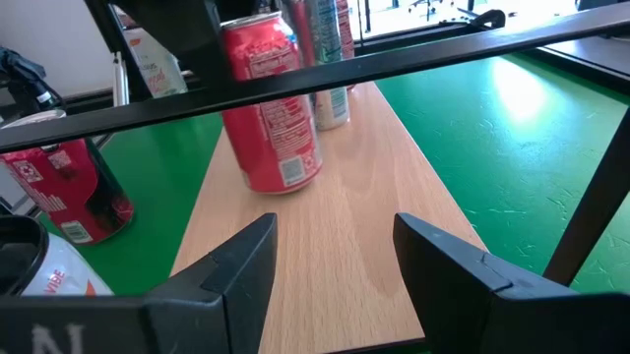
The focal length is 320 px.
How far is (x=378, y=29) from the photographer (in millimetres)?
813

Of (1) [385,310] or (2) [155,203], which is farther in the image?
(2) [155,203]

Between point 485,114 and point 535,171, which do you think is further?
point 485,114

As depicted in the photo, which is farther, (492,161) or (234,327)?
(492,161)

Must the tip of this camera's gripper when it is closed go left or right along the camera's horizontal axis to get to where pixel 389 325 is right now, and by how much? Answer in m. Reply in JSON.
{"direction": "right", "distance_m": 0.027}

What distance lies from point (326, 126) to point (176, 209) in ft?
0.614

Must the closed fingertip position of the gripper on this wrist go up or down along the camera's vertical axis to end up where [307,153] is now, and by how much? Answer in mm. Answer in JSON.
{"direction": "up", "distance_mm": 37}

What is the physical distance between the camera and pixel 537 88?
0.441m

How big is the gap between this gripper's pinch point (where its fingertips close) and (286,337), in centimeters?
8.9

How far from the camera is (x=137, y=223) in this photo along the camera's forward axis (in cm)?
33.9

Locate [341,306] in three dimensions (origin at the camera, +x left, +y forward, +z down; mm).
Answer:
(-15, 174, 70)

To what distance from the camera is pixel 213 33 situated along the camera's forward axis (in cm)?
17.9

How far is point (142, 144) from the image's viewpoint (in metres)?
0.497

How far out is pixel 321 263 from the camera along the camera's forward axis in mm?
199

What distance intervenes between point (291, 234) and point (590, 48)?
56.2cm

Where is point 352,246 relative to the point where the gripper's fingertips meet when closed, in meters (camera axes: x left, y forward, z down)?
(-0.014, 0.097, 0.026)

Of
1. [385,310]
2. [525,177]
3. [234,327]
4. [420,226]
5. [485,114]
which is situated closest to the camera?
[234,327]

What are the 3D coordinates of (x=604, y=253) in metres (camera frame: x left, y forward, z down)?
(-0.205, 0.222, 0.053)

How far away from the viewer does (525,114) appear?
1.282ft

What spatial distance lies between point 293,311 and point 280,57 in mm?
152

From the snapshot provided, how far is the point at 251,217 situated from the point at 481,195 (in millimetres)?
206

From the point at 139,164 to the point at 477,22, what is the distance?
747mm

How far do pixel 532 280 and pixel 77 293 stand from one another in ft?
0.351

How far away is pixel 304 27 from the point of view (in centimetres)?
29.6

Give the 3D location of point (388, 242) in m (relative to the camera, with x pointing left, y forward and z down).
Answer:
(-0.047, 0.204, 0.041)

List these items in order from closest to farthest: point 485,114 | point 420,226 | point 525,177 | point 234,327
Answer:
point 234,327, point 420,226, point 525,177, point 485,114

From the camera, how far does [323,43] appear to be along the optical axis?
304mm
